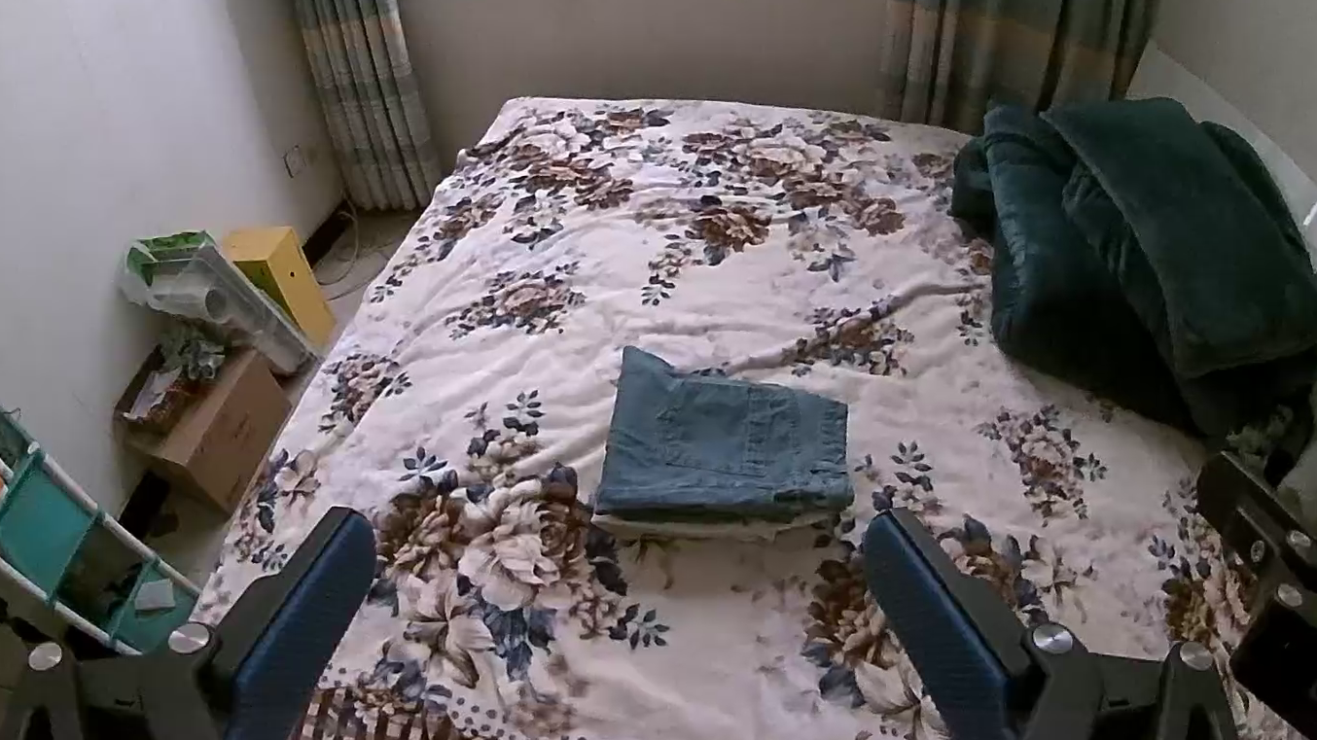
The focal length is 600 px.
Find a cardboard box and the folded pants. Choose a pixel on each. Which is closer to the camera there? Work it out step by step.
Cardboard box: pixel (214, 436), depth ≈ 138.2 cm
Folded pants: pixel (725, 455), depth ≈ 75.1 cm
Compare the depths: 75.1 < 138.2
Answer: folded pants
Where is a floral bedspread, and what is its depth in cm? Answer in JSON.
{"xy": [710, 261], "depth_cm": 119.2}
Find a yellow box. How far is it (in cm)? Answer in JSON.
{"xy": [282, 270], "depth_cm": 168.4}
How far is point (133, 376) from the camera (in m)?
1.403
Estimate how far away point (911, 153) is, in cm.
155.4
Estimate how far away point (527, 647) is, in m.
0.627
